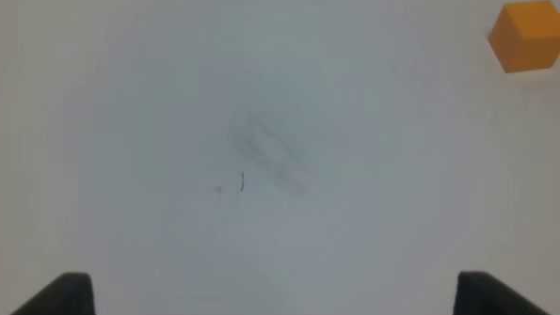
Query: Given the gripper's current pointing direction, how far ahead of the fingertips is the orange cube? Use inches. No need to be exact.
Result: About 13 inches along the axis.
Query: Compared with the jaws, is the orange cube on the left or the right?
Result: It's right for the orange cube.
